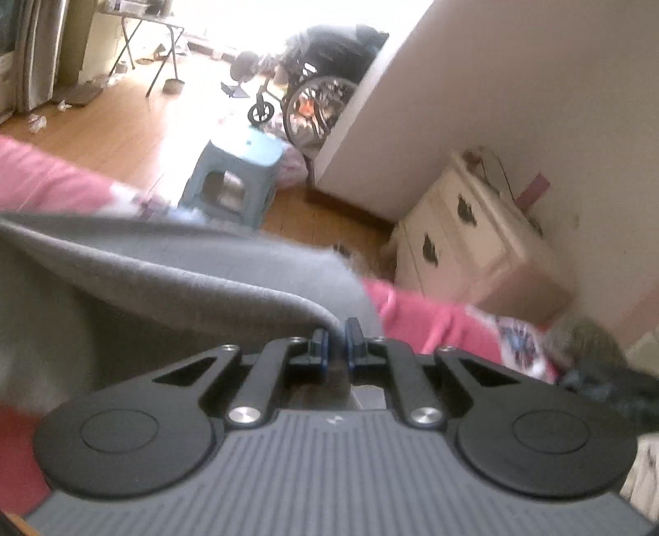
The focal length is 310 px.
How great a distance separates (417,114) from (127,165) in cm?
112.1

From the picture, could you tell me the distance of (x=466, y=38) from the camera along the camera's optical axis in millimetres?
772

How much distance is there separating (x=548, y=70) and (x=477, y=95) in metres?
0.336

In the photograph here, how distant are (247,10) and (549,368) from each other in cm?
302.3

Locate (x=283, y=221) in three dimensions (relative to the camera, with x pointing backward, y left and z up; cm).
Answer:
(-114.0, 19.6, 15.6)

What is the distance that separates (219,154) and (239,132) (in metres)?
0.164

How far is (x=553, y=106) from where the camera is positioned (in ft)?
2.751

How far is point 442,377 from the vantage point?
0.077 m

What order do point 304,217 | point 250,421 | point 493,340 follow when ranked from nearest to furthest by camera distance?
point 250,421, point 493,340, point 304,217

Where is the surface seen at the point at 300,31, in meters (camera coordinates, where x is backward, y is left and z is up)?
(-1.160, 0.168, 1.118)

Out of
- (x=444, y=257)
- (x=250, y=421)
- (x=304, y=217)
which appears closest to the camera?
(x=250, y=421)

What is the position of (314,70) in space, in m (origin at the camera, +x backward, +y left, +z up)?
(-1.300, 0.103, 0.953)

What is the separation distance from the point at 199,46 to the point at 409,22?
7.067 ft

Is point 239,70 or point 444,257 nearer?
point 444,257

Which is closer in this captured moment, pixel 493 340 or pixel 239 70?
pixel 493 340

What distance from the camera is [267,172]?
0.888 metres

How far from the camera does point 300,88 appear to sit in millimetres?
1347

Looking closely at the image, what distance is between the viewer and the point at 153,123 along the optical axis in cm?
118.4

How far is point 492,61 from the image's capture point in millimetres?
803

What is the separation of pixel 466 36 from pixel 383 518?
3.886 feet

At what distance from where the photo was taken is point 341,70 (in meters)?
1.252

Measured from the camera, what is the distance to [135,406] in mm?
52

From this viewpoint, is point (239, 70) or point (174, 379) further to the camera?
point (239, 70)
